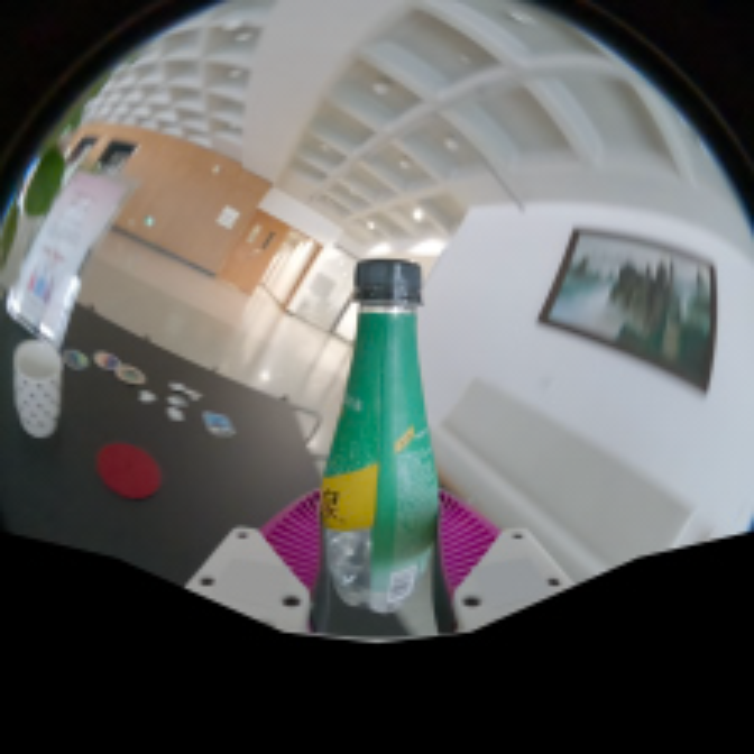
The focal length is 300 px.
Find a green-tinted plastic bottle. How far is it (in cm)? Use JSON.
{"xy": [382, 476], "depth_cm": 10.8}
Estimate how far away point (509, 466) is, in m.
1.658
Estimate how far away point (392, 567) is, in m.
0.112
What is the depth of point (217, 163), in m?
4.507
